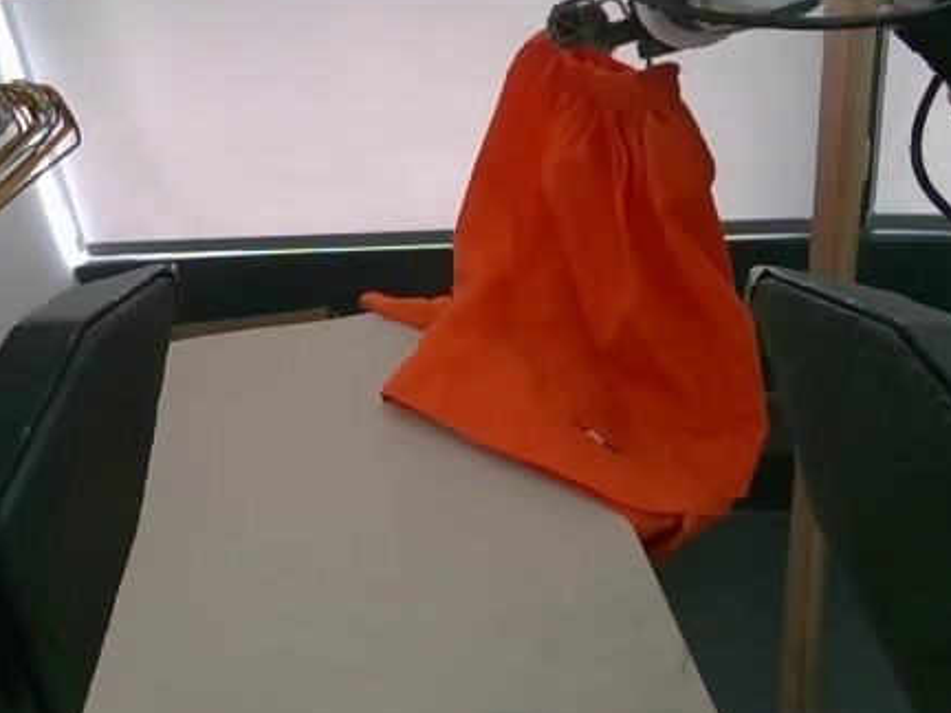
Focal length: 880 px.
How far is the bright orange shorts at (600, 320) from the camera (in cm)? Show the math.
Real size ≈ 24.4 cm
Endpoints: (514, 459), (708, 149)
Size in the image = √((708 - 514)² + (459 - 149)²) = 366 px
Depth = focal length × real size / size in the image = 880 × 24.4 / 366 = 58.7 cm
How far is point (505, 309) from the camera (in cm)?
63.2
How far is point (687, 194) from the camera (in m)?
0.58
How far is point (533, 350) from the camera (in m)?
0.62
